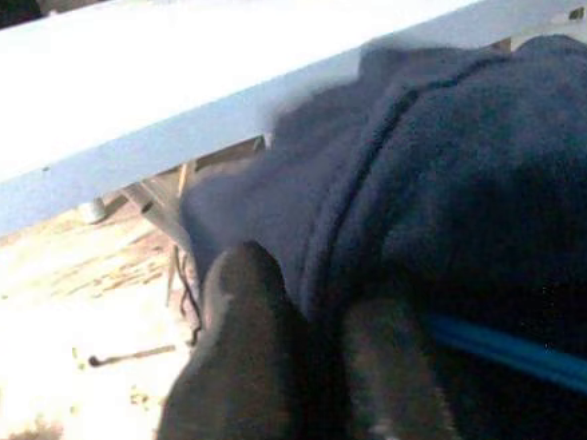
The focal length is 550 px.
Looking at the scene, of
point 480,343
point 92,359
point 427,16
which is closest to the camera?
point 480,343

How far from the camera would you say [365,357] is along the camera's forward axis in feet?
0.217

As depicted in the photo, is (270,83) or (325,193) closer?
(325,193)

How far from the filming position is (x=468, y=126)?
0.086 metres

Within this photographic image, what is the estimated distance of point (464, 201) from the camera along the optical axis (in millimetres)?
81

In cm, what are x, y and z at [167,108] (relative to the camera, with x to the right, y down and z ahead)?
(-8.8, -7.7, 38.3)

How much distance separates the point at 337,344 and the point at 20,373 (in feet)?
4.215

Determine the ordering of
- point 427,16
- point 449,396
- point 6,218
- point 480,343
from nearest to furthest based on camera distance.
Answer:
point 449,396 < point 480,343 < point 6,218 < point 427,16

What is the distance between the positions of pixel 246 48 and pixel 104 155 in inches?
6.85

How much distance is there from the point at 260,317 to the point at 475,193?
37mm

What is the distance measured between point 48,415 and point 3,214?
2.833 feet

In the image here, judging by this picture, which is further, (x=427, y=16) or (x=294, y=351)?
(x=427, y=16)

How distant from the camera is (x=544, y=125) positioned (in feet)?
0.299

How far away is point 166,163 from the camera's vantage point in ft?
1.257

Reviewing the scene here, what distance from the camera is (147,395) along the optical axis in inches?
41.37

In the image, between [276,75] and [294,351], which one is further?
[276,75]

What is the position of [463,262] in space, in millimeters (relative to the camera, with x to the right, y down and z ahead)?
(25, 6, 83)

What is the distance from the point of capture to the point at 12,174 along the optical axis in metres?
0.338

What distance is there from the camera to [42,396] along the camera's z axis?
3.592 ft

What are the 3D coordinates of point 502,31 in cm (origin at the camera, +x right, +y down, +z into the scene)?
(17.5, -15.8, 47.5)

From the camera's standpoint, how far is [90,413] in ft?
3.395

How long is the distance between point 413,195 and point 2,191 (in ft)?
1.074
